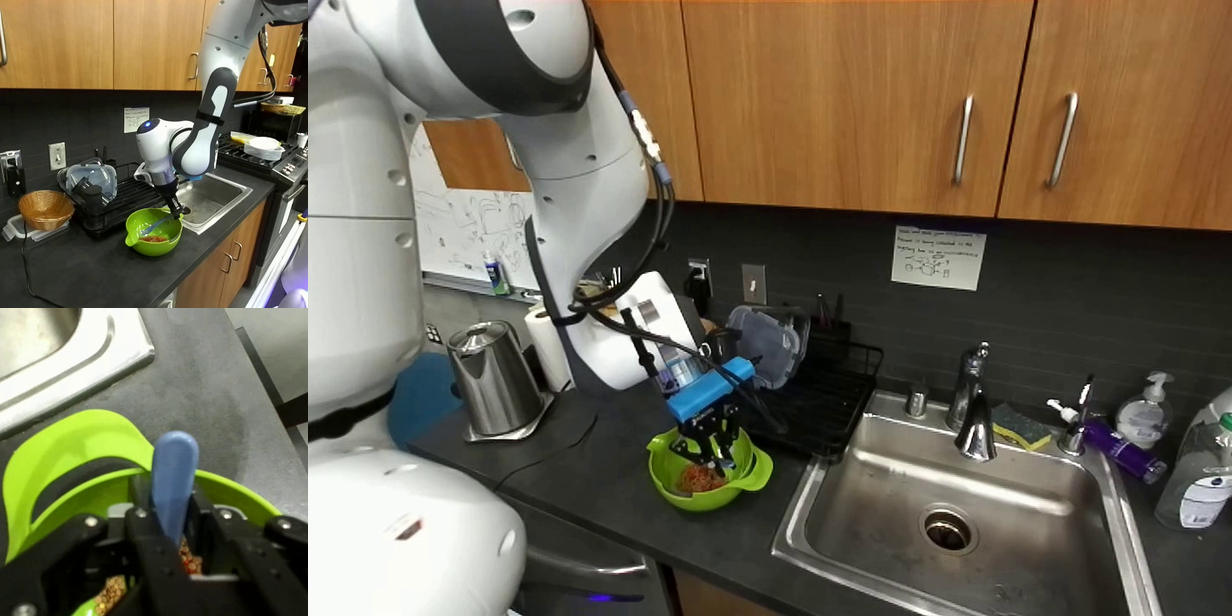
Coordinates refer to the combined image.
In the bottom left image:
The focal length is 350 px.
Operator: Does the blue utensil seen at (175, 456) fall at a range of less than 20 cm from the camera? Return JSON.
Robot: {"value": true}
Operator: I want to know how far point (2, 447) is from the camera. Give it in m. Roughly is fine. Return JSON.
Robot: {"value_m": 0.27}
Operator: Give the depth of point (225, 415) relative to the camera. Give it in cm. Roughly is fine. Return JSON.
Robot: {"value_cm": 28}
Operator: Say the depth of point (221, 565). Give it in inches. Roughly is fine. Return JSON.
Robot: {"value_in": 5}
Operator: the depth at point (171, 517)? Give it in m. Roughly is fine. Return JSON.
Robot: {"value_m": 0.15}
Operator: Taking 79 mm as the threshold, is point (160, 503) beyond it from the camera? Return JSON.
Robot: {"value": true}
